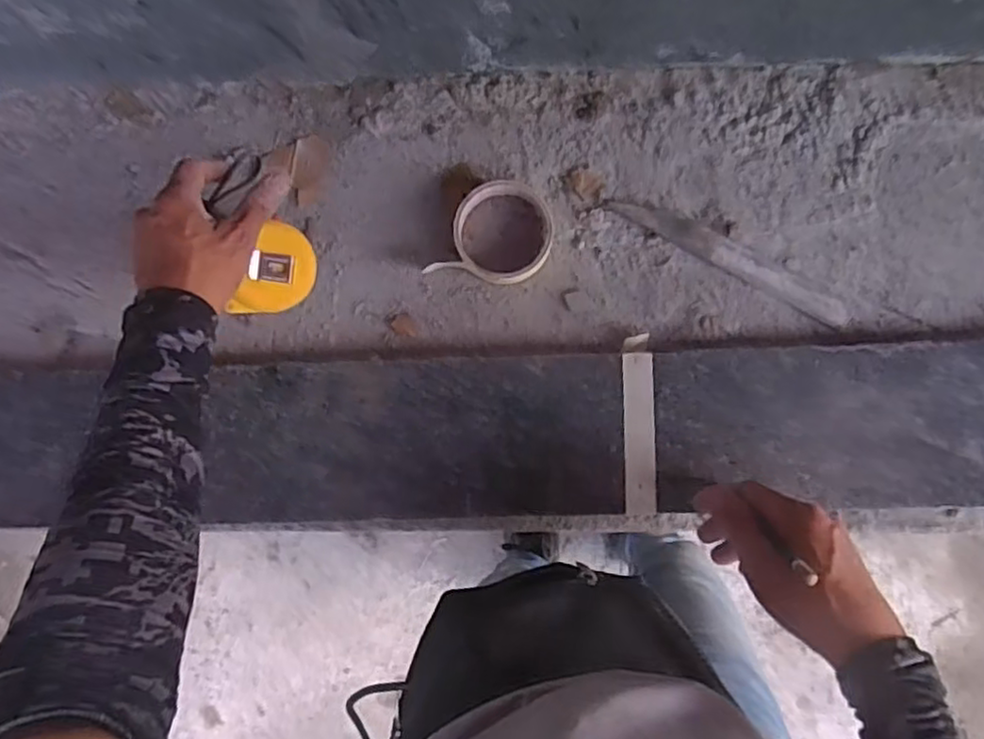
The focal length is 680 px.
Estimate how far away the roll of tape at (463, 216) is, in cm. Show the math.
Edges: (424, 267), (542, 267)
True span ≈ 10.0 cm
Apparent span = 542 − 424 = 118 px
Depth = focal length × true span / apparent span = 680 × 10.0 / 118 = 57.6 cm
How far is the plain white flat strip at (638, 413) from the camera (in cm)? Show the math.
Edges: (637, 335), (641, 515)
True span ≈ 15.0 cm
Apparent span = √((641 − 637)² + (515 − 335)²) = 180 px
Depth = focal length × true span / apparent span = 680 × 15.0 / 180 = 56.7 cm
